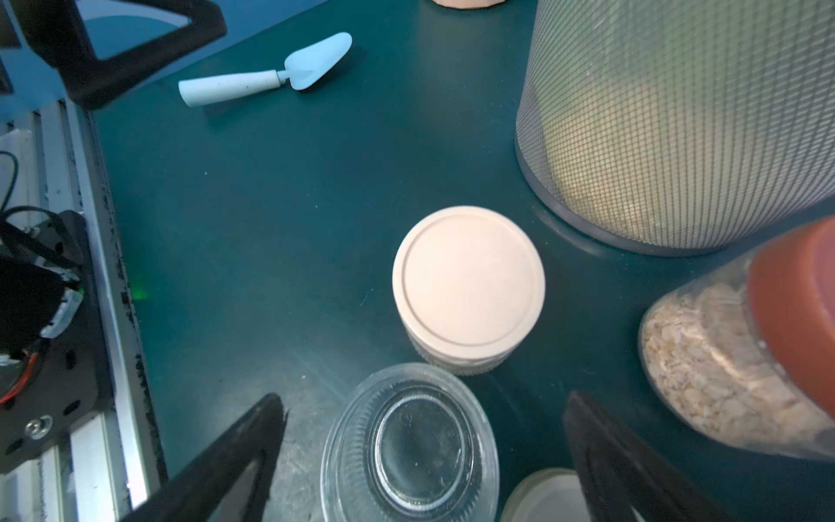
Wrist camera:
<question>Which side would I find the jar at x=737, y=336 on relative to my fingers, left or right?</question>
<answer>I'm going with right.</answer>
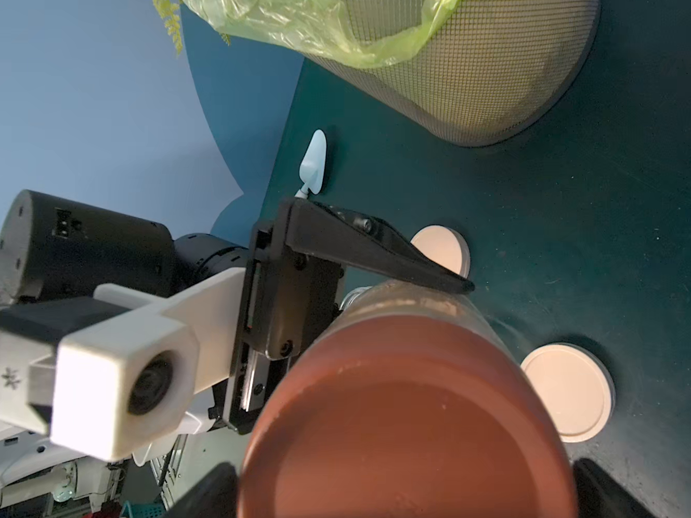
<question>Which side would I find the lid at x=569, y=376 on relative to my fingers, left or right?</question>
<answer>I'm going with right.</answer>
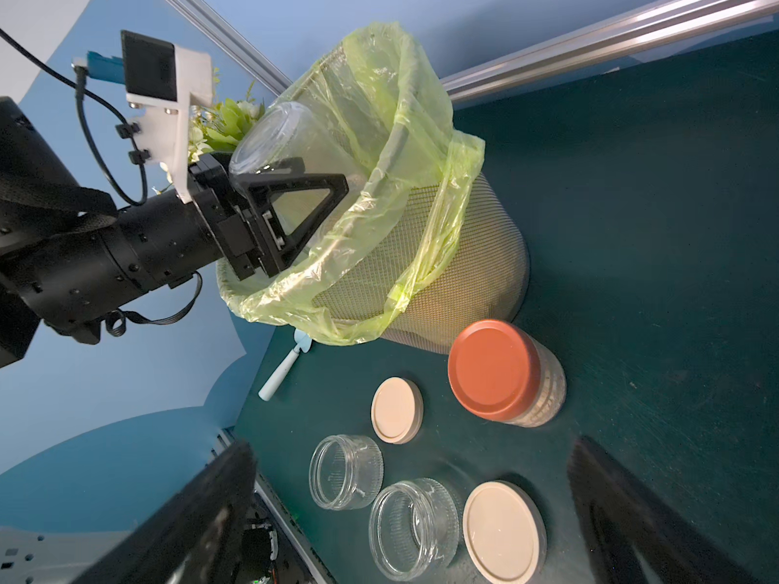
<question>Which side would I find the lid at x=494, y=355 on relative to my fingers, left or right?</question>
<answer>I'm going with right.</answer>
